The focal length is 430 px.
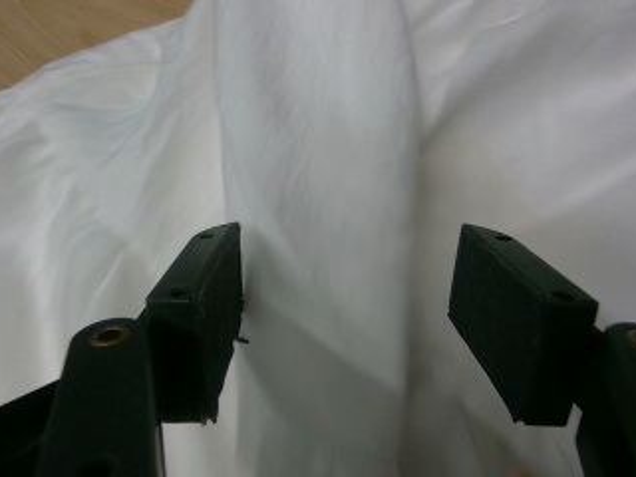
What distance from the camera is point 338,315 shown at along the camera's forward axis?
156 millimetres

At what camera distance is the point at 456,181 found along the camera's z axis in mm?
161

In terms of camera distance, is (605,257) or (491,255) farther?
(605,257)

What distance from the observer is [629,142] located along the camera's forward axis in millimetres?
158

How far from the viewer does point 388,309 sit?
0.151 m

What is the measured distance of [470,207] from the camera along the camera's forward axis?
15.5 cm

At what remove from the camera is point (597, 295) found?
0.136 metres

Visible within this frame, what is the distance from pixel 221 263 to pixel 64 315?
0.107 m

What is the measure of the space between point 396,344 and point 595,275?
0.219 ft

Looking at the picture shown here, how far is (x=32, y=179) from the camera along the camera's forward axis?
198 mm

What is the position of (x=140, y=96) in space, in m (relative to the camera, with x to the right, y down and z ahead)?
(-0.090, -0.072, 0.214)

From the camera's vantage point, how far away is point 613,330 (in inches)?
2.68

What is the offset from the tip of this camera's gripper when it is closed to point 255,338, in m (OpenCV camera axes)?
(-0.029, 0.031, 0.047)

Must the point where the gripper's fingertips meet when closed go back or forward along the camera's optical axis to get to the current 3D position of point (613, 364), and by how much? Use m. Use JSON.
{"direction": "back", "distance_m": 0.050}

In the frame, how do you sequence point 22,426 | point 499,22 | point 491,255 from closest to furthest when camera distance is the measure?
point 22,426 → point 491,255 → point 499,22

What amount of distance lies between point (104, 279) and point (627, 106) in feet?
0.692

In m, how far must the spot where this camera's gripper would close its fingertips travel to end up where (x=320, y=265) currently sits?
0.054

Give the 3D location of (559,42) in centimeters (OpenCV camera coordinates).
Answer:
(10.3, -8.4, 18.6)

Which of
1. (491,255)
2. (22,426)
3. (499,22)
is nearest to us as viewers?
(22,426)

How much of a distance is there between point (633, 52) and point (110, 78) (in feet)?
0.797

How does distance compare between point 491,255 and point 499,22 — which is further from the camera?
point 499,22

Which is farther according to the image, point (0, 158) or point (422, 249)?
point (0, 158)

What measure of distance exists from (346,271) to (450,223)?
41mm

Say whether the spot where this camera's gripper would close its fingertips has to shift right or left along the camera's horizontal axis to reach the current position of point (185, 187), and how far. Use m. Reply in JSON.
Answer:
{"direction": "left", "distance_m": 0.061}

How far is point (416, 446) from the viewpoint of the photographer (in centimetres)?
13.2

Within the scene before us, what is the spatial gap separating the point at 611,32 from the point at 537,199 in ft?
0.301

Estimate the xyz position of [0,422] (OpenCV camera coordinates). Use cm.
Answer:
(-4.7, 2.7, 6.2)
